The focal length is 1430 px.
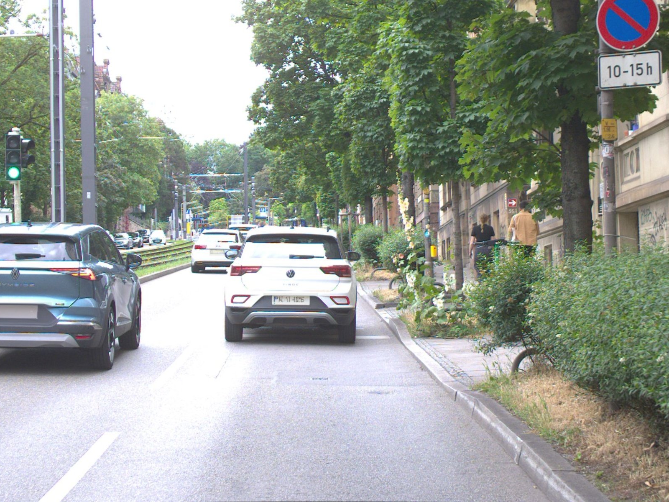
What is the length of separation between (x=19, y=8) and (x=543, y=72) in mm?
63356

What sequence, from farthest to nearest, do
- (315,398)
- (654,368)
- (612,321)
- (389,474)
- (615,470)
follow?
1. (315,398)
2. (389,474)
3. (615,470)
4. (612,321)
5. (654,368)

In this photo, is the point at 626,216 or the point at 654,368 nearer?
the point at 654,368

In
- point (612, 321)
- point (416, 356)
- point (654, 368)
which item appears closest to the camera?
point (654, 368)

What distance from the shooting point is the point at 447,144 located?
20568mm

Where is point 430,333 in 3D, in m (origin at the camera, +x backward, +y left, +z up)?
(-19.70, -1.32, -1.13)

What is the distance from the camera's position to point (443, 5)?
2068 cm

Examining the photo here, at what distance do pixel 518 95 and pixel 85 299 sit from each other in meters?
4.94

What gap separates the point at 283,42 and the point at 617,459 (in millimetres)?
35666

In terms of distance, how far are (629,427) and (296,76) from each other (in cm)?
3784

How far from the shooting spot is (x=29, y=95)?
71489 mm

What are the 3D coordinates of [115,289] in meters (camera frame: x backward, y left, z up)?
(-14.67, 2.25, -0.39)

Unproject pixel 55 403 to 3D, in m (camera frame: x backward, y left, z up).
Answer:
(-12.44, 2.43, -1.32)

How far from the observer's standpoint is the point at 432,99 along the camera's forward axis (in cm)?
2041

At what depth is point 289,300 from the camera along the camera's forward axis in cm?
1812

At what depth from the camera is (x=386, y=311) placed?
85.8 ft

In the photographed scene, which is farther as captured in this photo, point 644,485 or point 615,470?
point 615,470

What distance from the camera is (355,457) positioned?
31.7 feet

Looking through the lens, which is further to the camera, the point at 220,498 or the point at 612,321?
the point at 220,498

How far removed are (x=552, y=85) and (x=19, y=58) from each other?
6214 centimetres

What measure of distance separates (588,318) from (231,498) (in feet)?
7.47

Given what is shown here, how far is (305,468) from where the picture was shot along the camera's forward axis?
917cm

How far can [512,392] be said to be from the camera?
1152cm
